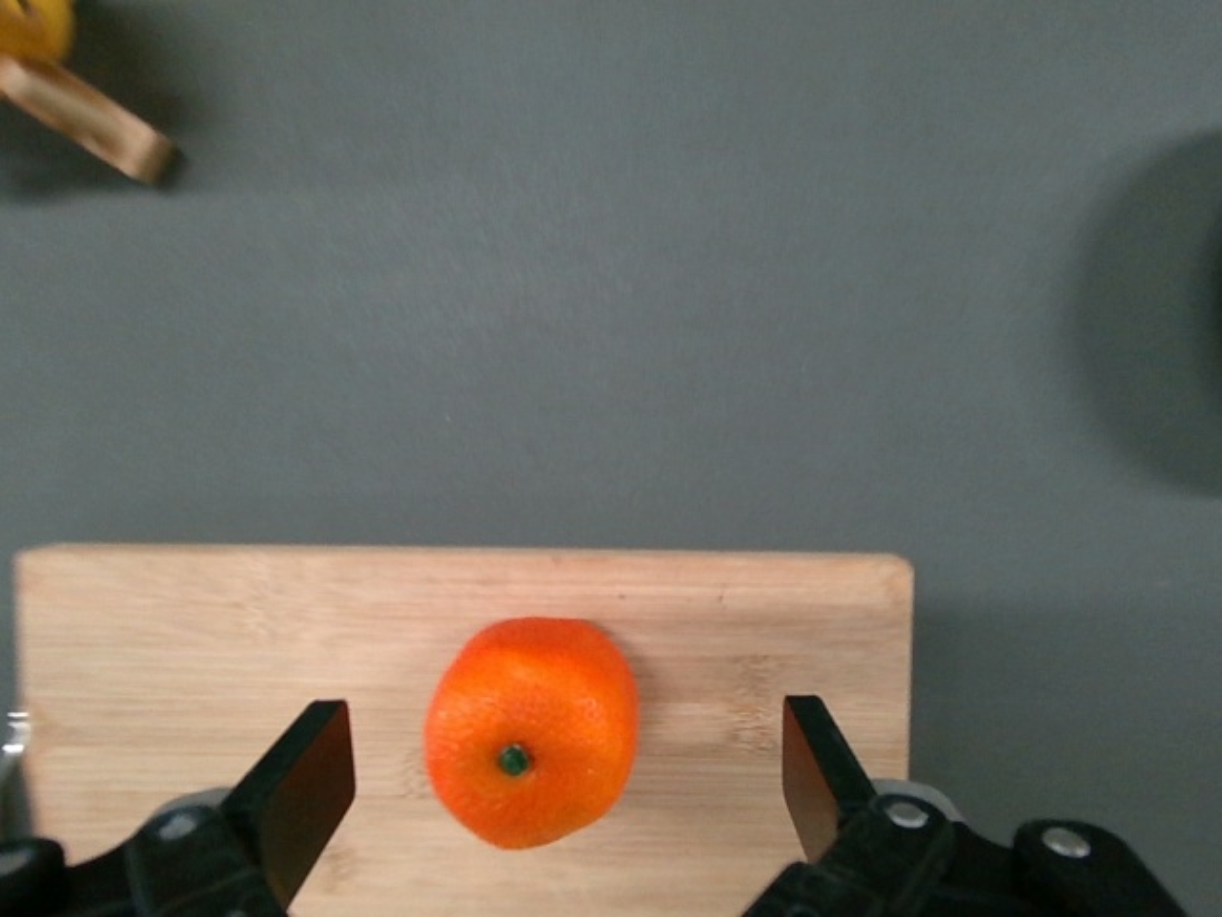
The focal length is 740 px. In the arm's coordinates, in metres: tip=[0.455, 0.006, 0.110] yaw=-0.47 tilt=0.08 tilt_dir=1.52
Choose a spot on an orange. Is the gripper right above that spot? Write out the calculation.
Orange: at (531, 717)
Spot straight below the gripper: (591, 659)
Offset right in the image ~ -0.017 m
Offset up in the image ~ -0.012 m
Image right, in the arm's axes = (cos(yaw), sin(yaw)) = (cos(-0.47), sin(-0.47)) = (0.892, -0.453)
Image up, in the arm's axes = (-sin(yaw), cos(yaw)) = (0.453, 0.892)
Move = offset right * image right + offset up * image up = -0.017 * (0.892, -0.453) + (-0.012) * (0.453, 0.892) = (-0.021, -0.003) m
New position = tip + move = (0.455, 0.006) + (-0.021, -0.003) = (0.434, 0.003) m
Length of the move = sqrt((-0.021)**2 + (-0.003)**2) = 0.021 m
Lined up (within 0.02 m)? 0.021 >= 0.02, so no
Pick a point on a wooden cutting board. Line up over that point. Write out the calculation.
Wooden cutting board: at (172, 660)
Spot straight below the gripper: (591, 659)
Offset right in the image ~ -0.162 m
Offset up in the image ~ -0.008 m
Image right, in the arm's axes = (cos(yaw), sin(yaw)) = (cos(-0.47), sin(-0.47)) = (0.892, -0.453)
Image up, in the arm's axes = (-sin(yaw), cos(yaw)) = (0.453, 0.892)
Move = offset right * image right + offset up * image up = -0.162 * (0.892, -0.453) + (-0.008) * (0.453, 0.892) = (-0.148, 0.066) m
New position = tip + move = (0.455, 0.006) + (-0.148, 0.066) = (0.307, 0.072) m
Length of the move = sqrt((-0.148)**2 + 0.066**2) = 0.162 m
Lined up already (within 0.02 m)? 0.162 >= 0.02, so no
